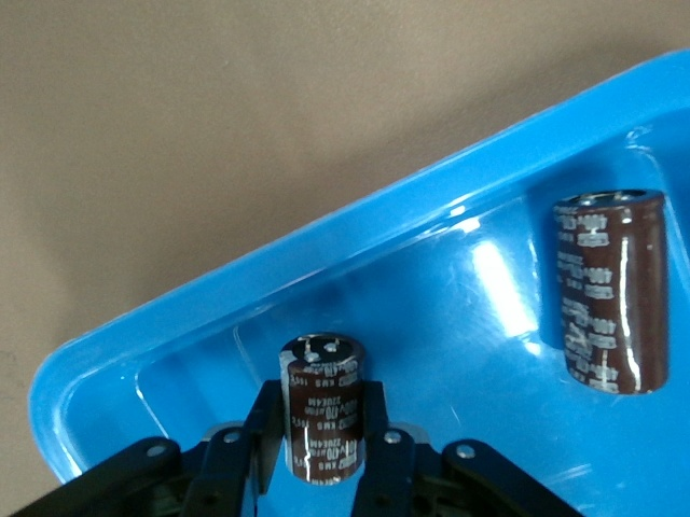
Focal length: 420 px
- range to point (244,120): 14.7 centimetres
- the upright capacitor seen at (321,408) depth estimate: 13.5 centimetres
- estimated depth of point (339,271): 15.6 centimetres
